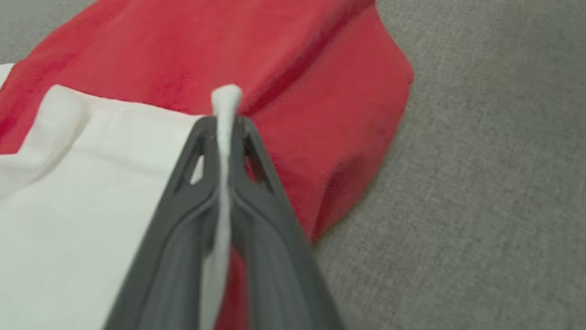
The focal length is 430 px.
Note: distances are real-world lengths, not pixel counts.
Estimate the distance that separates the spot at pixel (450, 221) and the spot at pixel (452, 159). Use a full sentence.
The Euclidean distance from the spot at pixel (450, 221) to the spot at pixel (452, 159) measures 2.7cm.
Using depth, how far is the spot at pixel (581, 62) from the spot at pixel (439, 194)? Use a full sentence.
The real-world distance between the spot at pixel (581, 62) and the spot at pixel (439, 194) is approximately 10.6cm.
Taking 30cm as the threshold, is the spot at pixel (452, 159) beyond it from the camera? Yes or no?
No
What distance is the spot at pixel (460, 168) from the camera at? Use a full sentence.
Relative to the camera, the spot at pixel (460, 168) sits at a depth of 16.9cm.
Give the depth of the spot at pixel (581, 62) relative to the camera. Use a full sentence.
The camera's distance to the spot at pixel (581, 62) comes out to 20.7cm.
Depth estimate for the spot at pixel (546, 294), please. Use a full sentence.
The camera's distance to the spot at pixel (546, 294) comes out to 14.4cm.
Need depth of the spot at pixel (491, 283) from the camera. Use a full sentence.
The camera is separated from the spot at pixel (491, 283) by 14.4cm.
